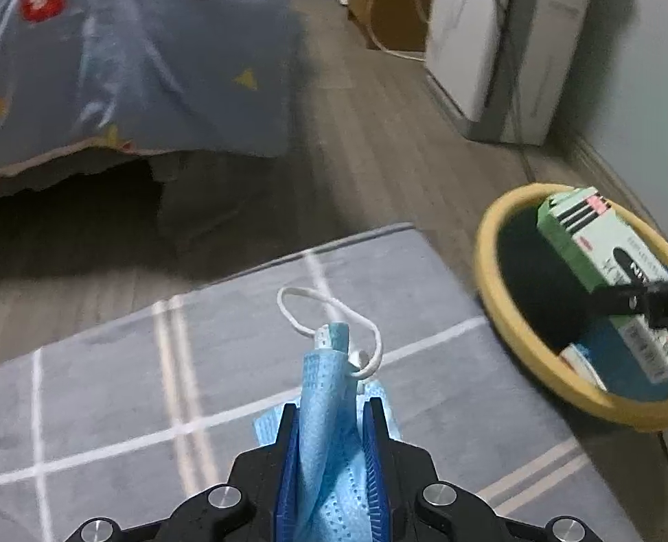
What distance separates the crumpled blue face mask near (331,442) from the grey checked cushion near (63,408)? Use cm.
26.4 cm
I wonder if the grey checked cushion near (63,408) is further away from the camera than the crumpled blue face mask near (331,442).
yes
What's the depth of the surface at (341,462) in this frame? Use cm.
10.1 cm
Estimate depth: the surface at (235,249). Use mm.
689 mm
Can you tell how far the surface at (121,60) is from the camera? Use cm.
45.2 cm
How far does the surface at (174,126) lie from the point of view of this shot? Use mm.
520 mm
